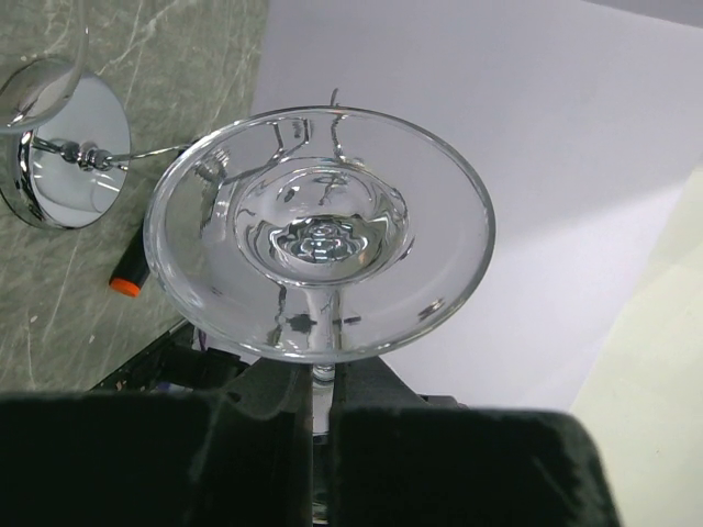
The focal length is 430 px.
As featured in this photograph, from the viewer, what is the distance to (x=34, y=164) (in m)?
0.352

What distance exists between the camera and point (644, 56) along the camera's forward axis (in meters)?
0.777

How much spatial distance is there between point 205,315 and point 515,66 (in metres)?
0.875

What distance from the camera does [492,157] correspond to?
2.823 feet

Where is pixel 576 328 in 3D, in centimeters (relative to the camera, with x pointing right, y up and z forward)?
(52.0, -14.4, 98.2)

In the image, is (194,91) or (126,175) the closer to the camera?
(126,175)

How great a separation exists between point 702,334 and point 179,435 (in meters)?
1.300

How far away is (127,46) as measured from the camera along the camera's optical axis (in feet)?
1.437

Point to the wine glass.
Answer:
(319, 236)

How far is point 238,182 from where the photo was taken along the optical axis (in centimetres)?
14.0

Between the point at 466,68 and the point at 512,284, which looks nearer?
the point at 466,68

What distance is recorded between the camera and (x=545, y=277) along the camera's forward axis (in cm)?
93.8

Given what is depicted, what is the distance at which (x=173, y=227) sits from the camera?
123 mm

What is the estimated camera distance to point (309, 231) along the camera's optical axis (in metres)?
0.138

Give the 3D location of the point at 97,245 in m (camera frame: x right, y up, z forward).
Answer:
(-0.281, 0.023, 0.474)

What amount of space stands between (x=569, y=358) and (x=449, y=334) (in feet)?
0.959

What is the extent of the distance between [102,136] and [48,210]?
0.092 metres

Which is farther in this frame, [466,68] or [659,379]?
[659,379]
